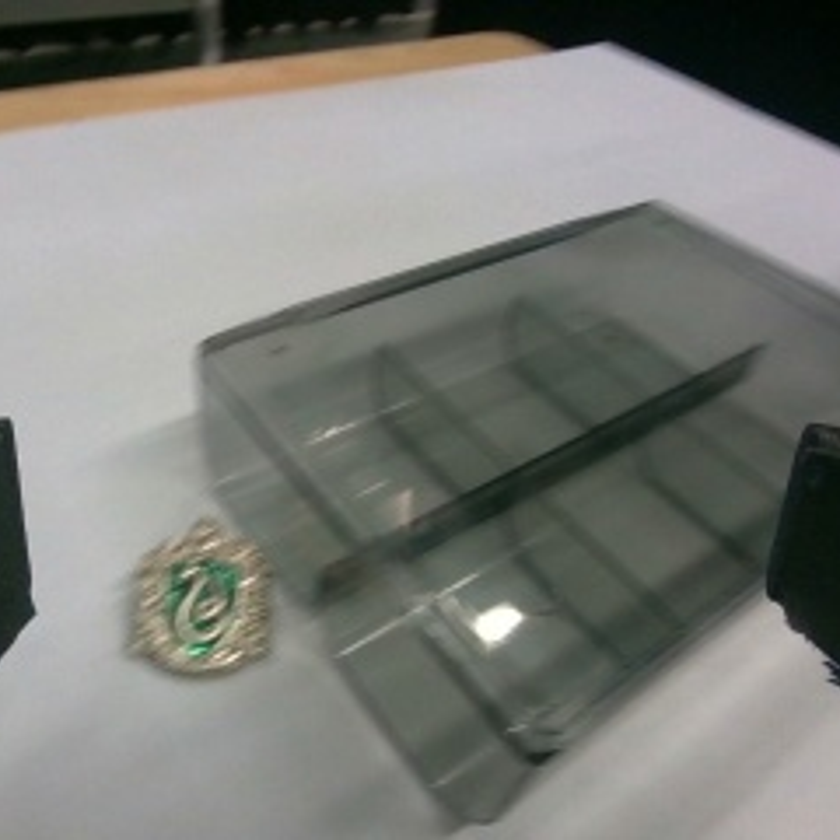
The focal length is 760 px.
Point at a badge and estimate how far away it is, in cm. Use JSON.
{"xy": [201, 596], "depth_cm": 18.3}
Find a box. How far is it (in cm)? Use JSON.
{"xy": [582, 474], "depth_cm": 23.0}
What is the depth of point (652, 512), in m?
0.228
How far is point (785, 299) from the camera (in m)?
0.241
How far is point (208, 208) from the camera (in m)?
0.334
